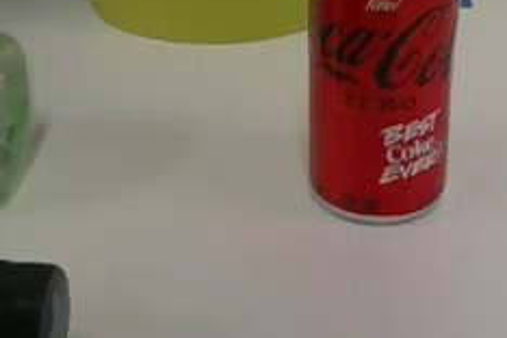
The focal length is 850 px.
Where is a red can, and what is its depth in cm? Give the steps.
Position in the image: (384, 7)
Endpoints: (310, 62), (451, 67)
Size in the image = √((451 - 310)² + (67 - 62)²) = 141 px
True size ≈ 4.8 cm
Depth = focal length · true size / size in the image = 850 · 4.8 / 141 = 28.9 cm
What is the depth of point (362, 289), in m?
0.281
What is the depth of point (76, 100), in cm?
40.2
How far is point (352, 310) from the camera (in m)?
0.272
